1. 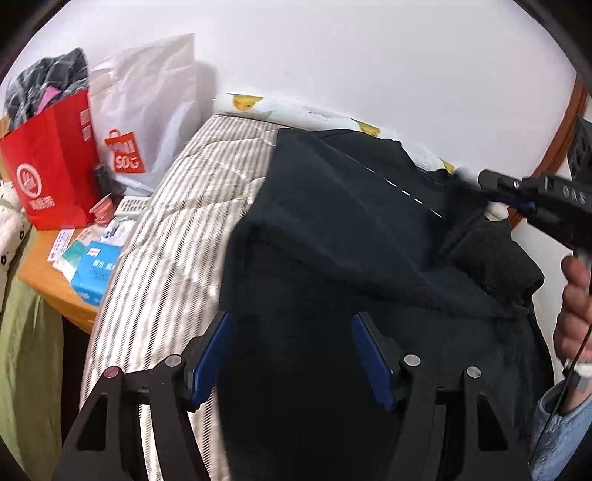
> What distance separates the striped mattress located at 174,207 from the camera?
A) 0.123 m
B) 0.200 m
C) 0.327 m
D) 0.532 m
B
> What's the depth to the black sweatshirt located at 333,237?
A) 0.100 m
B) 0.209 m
B
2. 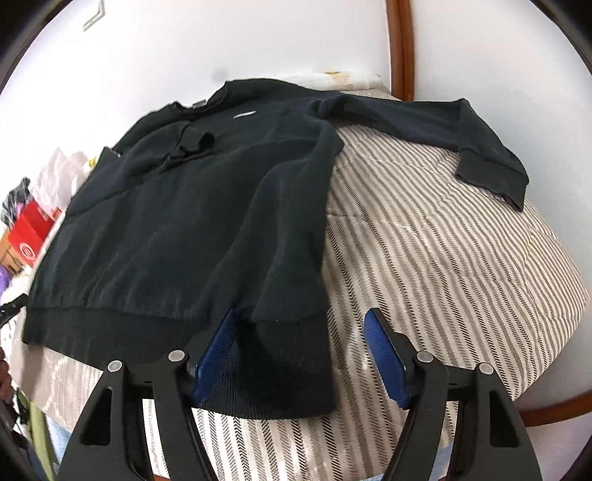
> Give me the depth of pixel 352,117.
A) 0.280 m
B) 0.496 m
A
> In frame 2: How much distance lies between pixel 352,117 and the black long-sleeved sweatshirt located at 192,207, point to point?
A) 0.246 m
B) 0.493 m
A
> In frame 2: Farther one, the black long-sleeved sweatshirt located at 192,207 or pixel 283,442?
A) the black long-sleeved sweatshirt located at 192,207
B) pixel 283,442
A
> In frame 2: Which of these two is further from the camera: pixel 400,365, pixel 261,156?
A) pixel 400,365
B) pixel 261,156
B
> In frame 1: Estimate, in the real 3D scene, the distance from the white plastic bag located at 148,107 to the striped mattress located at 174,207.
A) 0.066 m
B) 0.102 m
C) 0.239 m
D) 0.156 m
C
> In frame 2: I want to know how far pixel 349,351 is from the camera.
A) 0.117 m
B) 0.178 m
A
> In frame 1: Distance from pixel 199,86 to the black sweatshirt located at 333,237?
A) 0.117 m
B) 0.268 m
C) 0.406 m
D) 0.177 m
C
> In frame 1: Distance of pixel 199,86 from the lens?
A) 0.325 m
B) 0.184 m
A
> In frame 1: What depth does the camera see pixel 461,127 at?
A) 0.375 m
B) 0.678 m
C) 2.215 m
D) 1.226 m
A
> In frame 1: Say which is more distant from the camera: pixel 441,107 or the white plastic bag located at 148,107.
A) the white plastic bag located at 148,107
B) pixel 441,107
B
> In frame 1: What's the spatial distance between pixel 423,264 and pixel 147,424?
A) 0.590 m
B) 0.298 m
B
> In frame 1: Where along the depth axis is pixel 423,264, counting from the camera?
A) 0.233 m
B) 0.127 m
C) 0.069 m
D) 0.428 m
A
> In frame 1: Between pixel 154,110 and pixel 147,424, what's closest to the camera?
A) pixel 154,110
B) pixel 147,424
B
